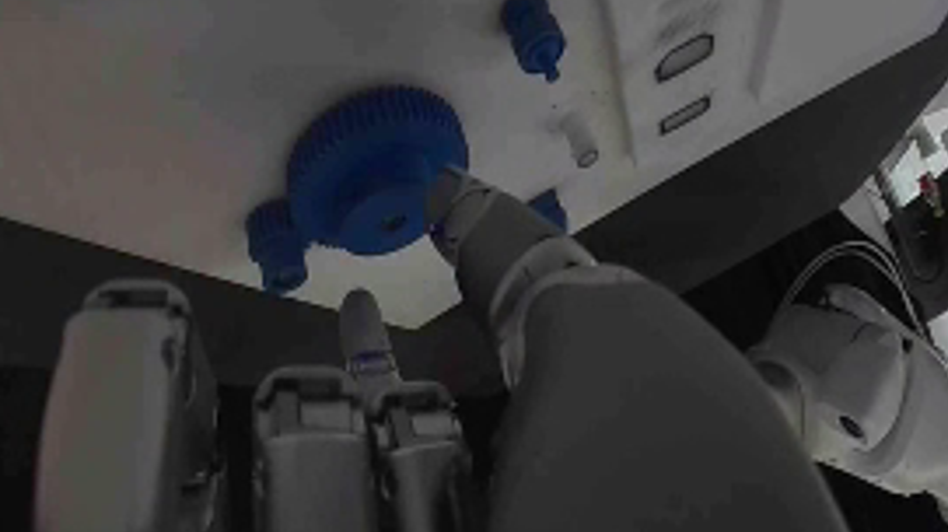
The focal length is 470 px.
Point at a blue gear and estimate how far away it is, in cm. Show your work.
Position in the image: (383, 162)
Opposite edges: (376, 89), (376, 253)
Size in the image = 253 - 89 = 164 px
Actual size ~ 4.8 cm
Distance = focal length * actual size / size in the image = 470 * 4.8 / 164 = 13.8 cm
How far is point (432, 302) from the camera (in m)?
0.289
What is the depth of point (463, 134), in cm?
14.8
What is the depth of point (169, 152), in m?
0.109
